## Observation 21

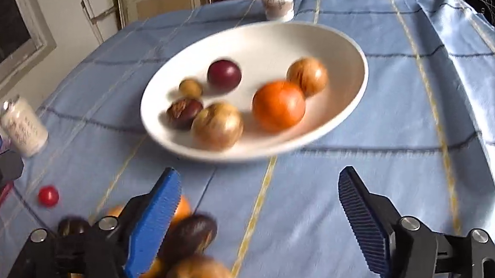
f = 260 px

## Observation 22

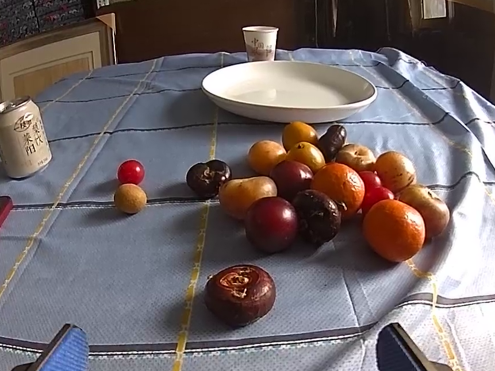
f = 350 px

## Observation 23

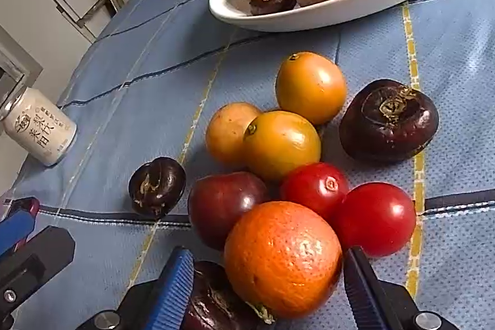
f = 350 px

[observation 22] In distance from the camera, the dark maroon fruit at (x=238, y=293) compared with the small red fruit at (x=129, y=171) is closer.
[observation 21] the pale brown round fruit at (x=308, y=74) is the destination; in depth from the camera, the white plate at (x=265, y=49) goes closer
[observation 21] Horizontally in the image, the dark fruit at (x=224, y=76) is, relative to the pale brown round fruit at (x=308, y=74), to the left.
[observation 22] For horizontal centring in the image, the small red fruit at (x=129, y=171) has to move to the right.
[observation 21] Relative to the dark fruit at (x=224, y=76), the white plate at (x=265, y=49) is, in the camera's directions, 4.7 cm to the right, 4.7 cm up and 8.1 cm forward.
